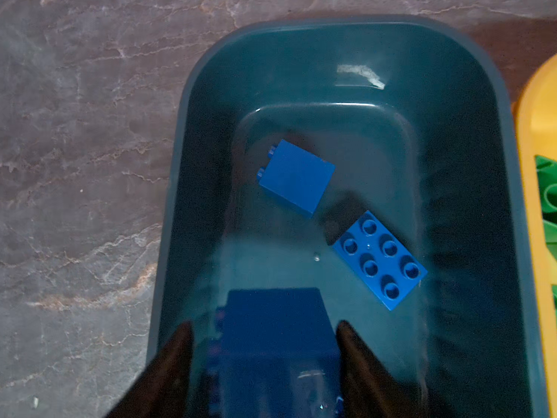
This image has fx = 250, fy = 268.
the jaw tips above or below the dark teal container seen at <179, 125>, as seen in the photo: below
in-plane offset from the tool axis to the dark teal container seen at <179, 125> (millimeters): 44 left, then 56 up
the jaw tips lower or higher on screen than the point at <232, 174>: lower
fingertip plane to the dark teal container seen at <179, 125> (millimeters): 78
